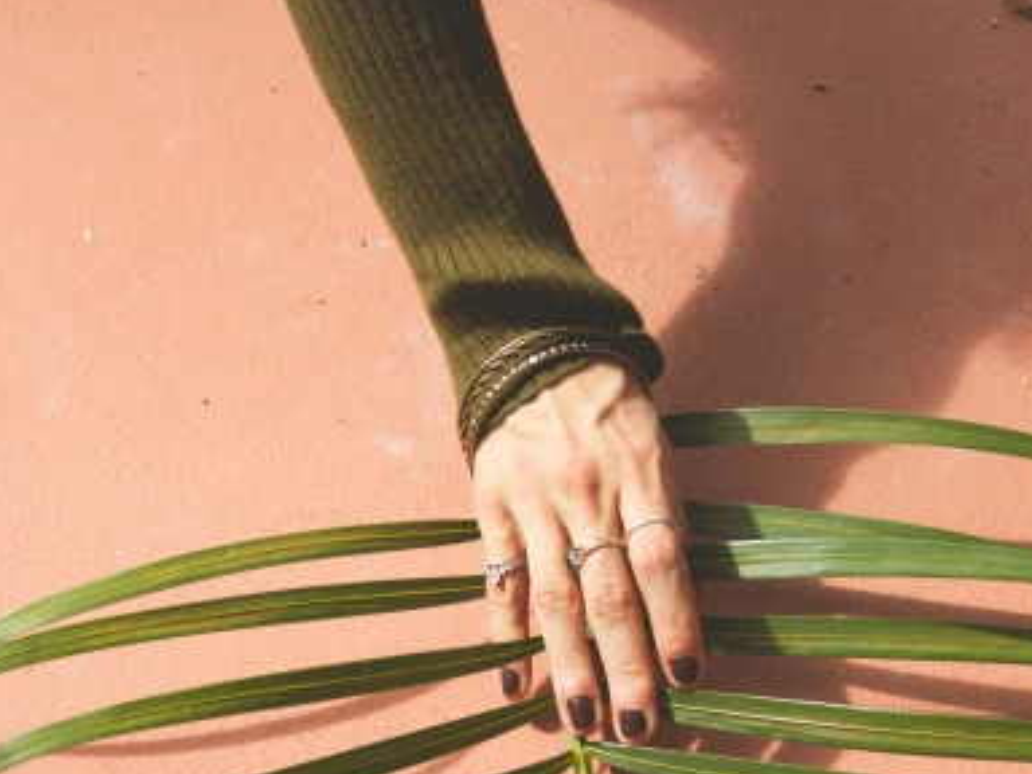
real length of the bracelet at x=522, y=364: 7.4cm.
